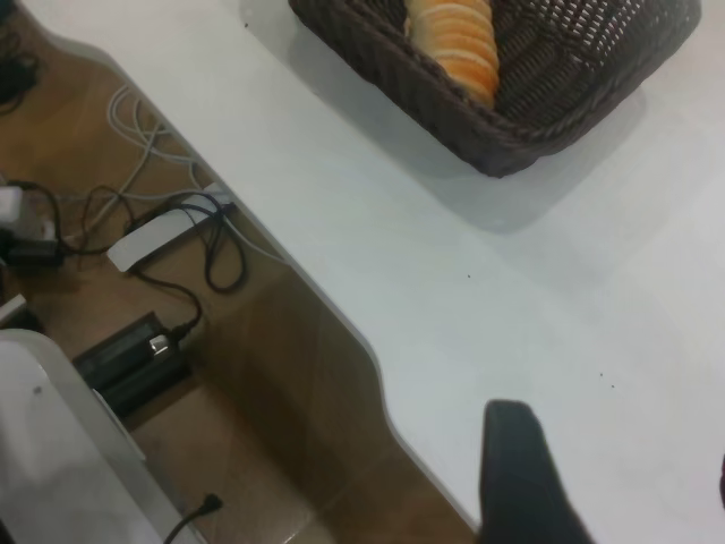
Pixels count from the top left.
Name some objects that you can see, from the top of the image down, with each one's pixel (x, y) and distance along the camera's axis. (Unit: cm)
1. bread roll: [458, 34]; 46.9 cm
2. brown wicker basket: [566, 65]; 53.4 cm
3. white cable: [135, 134]; 150.8 cm
4. white power strip: [151, 237]; 138.4 cm
5. black power adapter: [139, 362]; 121.6 cm
6. white plastic container: [70, 475]; 68.2 cm
7. black cable: [212, 503]; 56.4 cm

